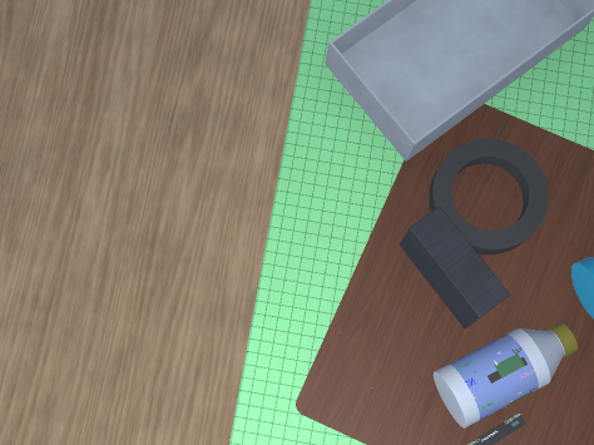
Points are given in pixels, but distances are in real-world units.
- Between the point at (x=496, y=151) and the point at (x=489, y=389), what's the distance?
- 24.3 cm
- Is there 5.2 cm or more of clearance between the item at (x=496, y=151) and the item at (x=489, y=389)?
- Yep
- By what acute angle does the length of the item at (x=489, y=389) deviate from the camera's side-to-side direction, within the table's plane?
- 28°
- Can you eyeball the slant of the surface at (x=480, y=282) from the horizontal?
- 0°
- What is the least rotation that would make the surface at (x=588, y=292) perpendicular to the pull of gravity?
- 90°
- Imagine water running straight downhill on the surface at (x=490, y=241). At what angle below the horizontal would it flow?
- 0°
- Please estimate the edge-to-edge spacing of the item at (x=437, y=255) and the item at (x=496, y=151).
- 0.6 cm
